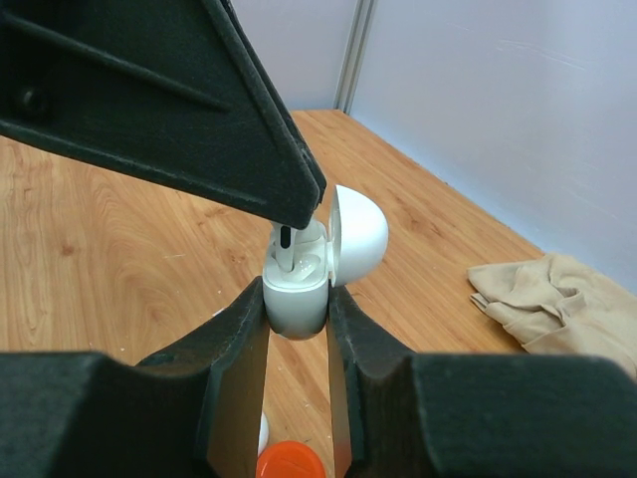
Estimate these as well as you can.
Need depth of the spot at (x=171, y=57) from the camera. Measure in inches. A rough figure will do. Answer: It's 4 inches away.
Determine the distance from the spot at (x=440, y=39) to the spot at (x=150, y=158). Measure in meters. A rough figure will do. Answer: About 0.73 meters, straight-line.
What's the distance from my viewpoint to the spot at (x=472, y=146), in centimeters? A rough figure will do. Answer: Estimated at 68 centimeters.
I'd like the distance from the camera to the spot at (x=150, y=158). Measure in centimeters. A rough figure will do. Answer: Depth: 10 centimeters.
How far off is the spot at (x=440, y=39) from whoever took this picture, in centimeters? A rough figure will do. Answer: Looks like 69 centimeters.
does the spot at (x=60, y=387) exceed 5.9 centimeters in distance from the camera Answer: no
